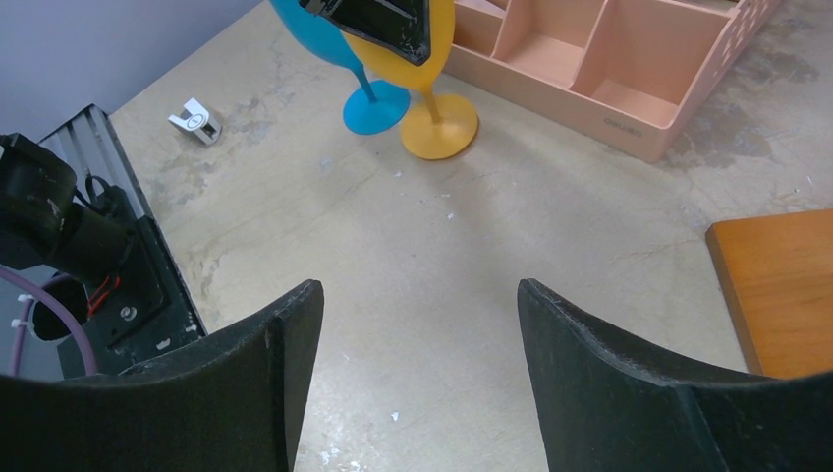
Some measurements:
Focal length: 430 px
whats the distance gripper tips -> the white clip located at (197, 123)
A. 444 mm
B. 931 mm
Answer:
A
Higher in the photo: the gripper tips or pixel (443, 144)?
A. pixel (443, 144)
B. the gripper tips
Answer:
A
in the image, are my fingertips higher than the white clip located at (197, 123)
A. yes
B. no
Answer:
B
